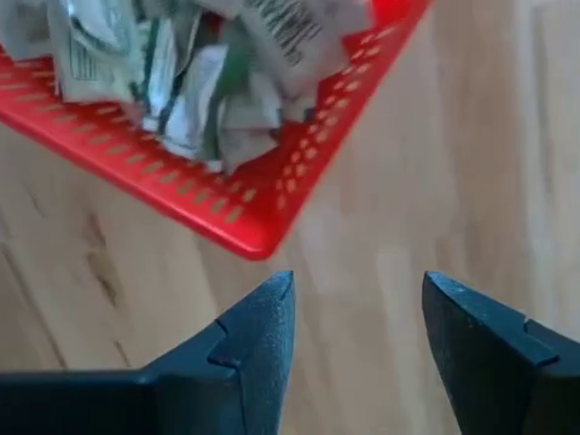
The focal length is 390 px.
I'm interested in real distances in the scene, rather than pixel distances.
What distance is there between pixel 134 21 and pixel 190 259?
0.11 meters

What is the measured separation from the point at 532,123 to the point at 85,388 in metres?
0.20

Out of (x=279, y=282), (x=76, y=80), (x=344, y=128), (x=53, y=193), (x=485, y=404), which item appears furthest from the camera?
(x=53, y=193)

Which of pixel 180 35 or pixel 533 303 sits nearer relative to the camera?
pixel 180 35

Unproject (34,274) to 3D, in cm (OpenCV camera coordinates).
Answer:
(-13.2, 3.0, 21.6)

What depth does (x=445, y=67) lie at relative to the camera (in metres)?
0.17

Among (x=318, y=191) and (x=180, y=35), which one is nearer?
(x=180, y=35)

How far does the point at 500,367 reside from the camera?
64 mm

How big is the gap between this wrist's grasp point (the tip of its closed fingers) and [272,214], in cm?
5.7

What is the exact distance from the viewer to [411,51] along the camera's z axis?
174mm

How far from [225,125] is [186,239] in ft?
0.21

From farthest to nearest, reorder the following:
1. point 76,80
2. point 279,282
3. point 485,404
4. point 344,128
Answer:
point 76,80, point 344,128, point 279,282, point 485,404

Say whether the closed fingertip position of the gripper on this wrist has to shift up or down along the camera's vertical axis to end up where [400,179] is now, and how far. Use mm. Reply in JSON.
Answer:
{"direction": "up", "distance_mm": 37}

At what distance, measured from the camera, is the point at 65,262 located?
8.38 inches

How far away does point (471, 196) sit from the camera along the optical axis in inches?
7.35

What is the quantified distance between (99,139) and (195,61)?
0.163 feet

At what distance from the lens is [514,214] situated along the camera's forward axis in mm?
187

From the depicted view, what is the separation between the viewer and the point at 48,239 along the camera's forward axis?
211 mm

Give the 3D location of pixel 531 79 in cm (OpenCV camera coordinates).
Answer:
(11.2, -6.4, 17.2)

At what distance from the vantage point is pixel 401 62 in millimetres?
176

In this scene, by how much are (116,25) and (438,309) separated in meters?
0.15

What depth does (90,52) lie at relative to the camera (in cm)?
15.3

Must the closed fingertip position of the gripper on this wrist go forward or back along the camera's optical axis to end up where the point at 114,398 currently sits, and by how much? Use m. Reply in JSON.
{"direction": "back", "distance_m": 0.070}

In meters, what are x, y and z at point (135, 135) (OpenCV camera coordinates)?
(-0.063, -0.034, 0.169)

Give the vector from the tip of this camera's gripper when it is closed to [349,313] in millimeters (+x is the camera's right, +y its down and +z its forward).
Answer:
(11, 32, 99)

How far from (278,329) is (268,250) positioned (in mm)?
59

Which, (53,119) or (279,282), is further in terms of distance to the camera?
(53,119)
